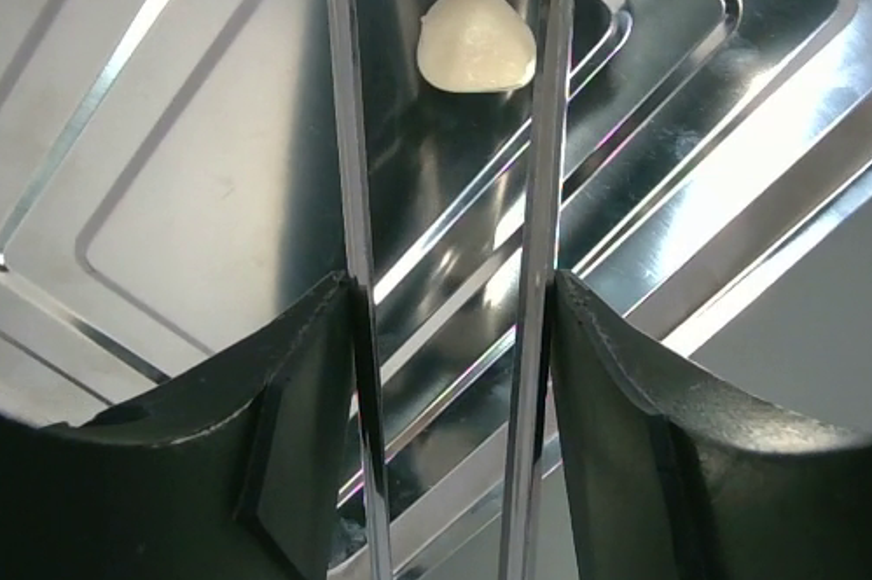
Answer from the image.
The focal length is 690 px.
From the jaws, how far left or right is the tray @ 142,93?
Maybe 0.094 m to the left.
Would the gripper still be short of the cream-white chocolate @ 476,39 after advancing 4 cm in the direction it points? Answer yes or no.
Yes
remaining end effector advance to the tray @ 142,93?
Around 0.074 m forward.
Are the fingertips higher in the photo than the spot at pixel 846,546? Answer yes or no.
Yes.
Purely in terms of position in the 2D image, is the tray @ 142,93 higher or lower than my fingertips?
In the 2D image, the tray @ 142,93 appears higher than the fingertips.
